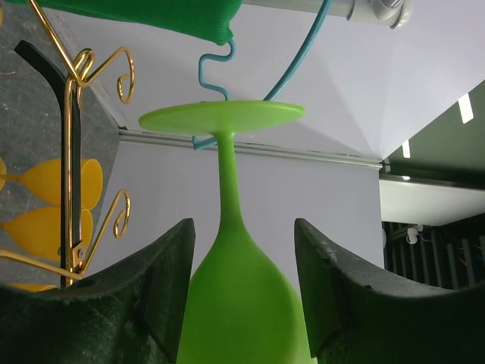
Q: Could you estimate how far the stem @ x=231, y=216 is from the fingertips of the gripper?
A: 0.9 cm
